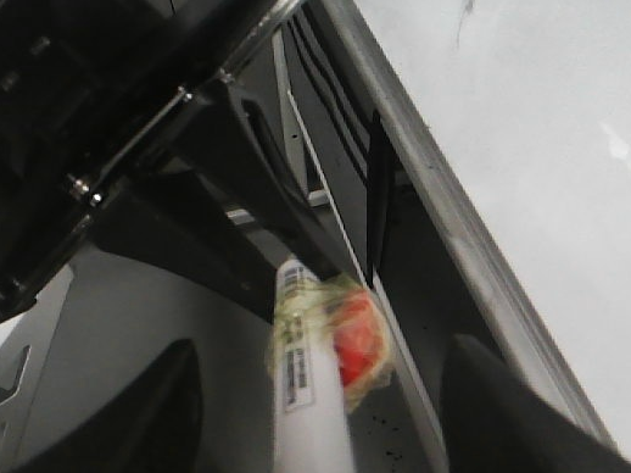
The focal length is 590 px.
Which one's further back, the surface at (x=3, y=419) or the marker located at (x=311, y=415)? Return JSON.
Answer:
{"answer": "surface at (x=3, y=419)"}
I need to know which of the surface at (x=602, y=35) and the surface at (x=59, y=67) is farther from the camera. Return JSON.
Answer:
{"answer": "surface at (x=602, y=35)"}
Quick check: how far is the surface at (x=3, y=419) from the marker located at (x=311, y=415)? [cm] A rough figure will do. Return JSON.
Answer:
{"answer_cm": 43}
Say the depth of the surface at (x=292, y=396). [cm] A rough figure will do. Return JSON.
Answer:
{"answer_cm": 12}
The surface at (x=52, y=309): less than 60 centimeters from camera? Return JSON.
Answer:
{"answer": true}
